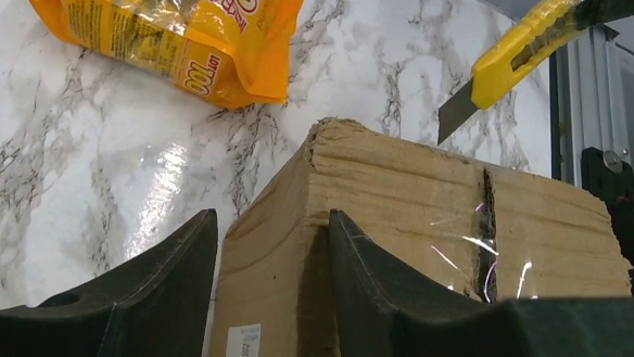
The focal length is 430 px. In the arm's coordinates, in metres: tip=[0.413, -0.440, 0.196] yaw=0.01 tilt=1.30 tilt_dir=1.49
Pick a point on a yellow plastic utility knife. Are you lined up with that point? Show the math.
Yellow plastic utility knife: pixel (542, 23)
Spot straight below the gripper: (202, 285)
Error right in the picture ~ 0.084 m
Error up in the picture ~ 0.065 m
Picture right, in the arm's axes = (cos(yaw), sin(yaw)) = (cos(0.01), sin(0.01)) = (1.000, 0.010)
Picture up, in the arm's axes = (-sin(yaw), cos(yaw)) = (-0.010, 1.000)
Move = error right * picture right + error up * picture up = 0.084 * (1.000, 0.010) + 0.065 * (-0.010, 1.000) = (0.083, 0.066) m
New position = tip + move = (0.413, -0.440) + (0.083, 0.066) = (0.496, -0.374) m
Distance to move = sqrt(0.083**2 + 0.066**2) = 0.106 m
Lined up (within 0.02 m)? 0.106 >= 0.02, so no
